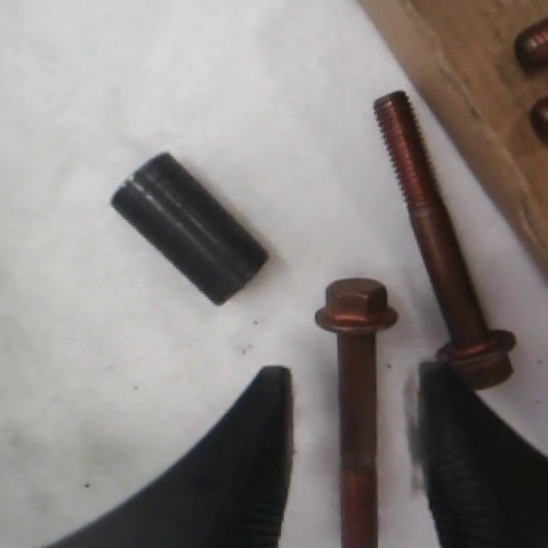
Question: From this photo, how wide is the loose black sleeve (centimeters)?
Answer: 1.7 centimeters

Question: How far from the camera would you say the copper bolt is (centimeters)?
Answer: 13.8 centimeters

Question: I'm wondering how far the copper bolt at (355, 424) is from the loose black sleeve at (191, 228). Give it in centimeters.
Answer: 6.2 centimeters

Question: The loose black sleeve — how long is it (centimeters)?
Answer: 3.4 centimeters

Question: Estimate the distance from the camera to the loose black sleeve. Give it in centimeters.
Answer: 12.5 centimeters

